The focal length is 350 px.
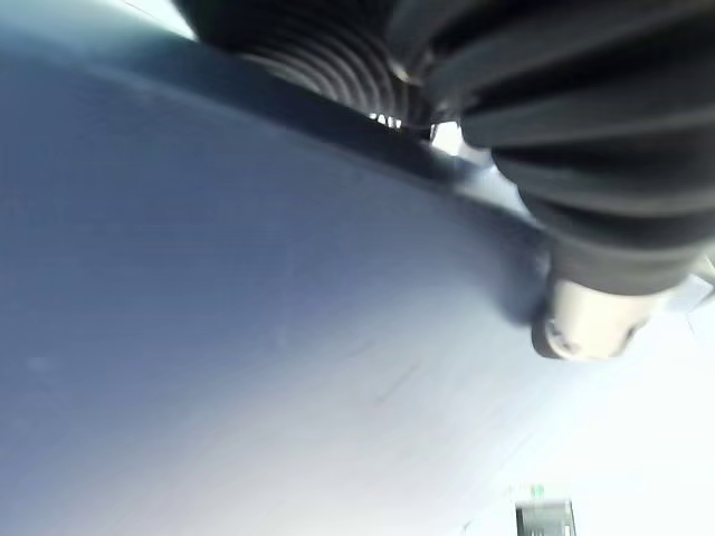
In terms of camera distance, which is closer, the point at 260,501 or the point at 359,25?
the point at 359,25

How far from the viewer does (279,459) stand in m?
0.096

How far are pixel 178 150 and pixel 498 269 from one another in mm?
81

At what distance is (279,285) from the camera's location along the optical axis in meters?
0.070

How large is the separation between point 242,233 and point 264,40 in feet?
0.140

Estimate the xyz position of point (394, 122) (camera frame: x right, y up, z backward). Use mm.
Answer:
(7, 41, -87)

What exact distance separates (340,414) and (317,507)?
0.140 ft

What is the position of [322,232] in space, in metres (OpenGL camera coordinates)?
(-0.008, 0.011, -0.069)

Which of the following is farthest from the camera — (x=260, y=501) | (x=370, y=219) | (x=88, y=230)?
(x=260, y=501)

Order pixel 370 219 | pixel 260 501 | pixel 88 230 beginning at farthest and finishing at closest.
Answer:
pixel 260 501 > pixel 370 219 > pixel 88 230

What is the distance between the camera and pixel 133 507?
3.20 inches

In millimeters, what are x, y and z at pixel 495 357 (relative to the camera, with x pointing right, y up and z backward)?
(44, -24, -120)

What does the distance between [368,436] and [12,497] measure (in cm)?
8.0

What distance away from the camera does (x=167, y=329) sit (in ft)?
0.211

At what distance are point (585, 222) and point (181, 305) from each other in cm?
7.6

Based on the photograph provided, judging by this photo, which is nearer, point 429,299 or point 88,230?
point 88,230

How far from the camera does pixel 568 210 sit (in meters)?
0.067

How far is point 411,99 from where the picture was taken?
0.270 ft

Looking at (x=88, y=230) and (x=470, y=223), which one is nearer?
(x=88, y=230)

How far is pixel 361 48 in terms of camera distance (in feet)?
0.237

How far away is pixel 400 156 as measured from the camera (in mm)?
74

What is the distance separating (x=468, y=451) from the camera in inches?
5.95

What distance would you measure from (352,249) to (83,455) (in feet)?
0.217
